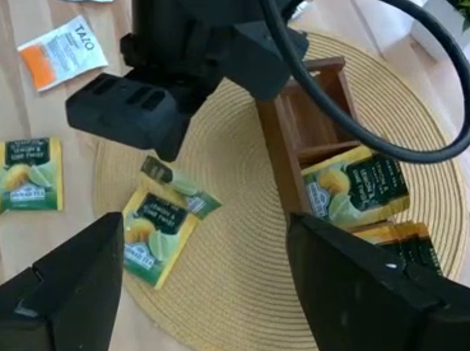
What's the sideways correction so the jaws line up with the green-and-yellow tea sachet at pixel 28,174?
[1] right 0.153 meters [2] left 0.153 meters
Answer: [2]
What direction, left or right, puts the gripper in line with the brown tray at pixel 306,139?
[1] left [2] right
Answer: [2]
Is the gripper going to be short of the brown tray even after moving 0.4 meters in the direction it points?
[1] Yes [2] No
Answer: [2]
